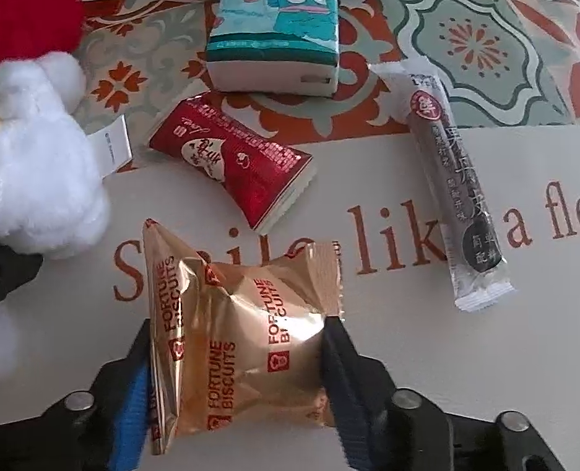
Relative to the camera, the point at column 338, row 325 sits at a depth of 11.0 cm.
As for the point at column 216, row 361 and the point at column 380, row 44, the farther away is the point at column 380, row 44.
The distance between the lens and the point at column 310, row 109 is 15.7 cm.
From the viewpoint of this photo, the point at column 33, row 36 is 13.2 cm away.
The scene depth at the point at column 202, row 129 is 13.4 cm.
